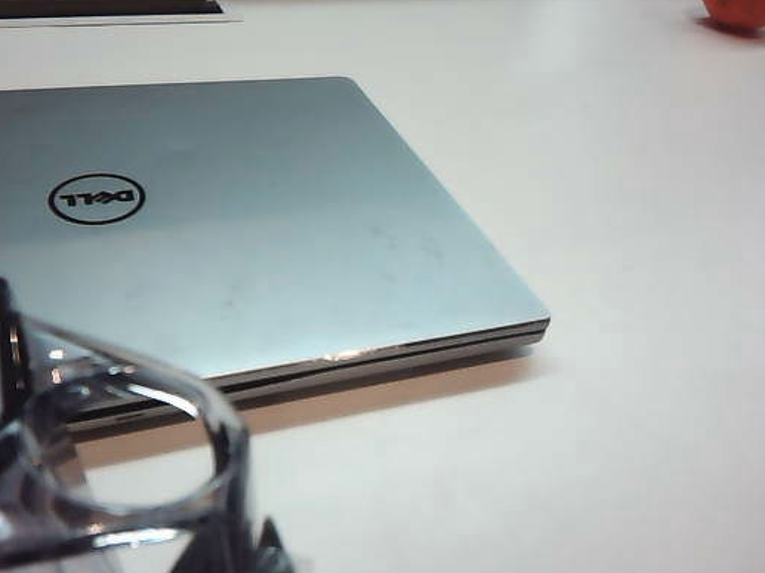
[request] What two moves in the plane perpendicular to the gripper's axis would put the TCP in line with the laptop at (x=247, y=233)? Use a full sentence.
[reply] In the gripper's own frame, pointing the fingers straight at the laptop at (x=247, y=233) calls for a shift of 16 mm left and 42 mm down.
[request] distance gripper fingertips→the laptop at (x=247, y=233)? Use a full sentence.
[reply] Measured from the fingertips, the laptop at (x=247, y=233) is 196 mm away.
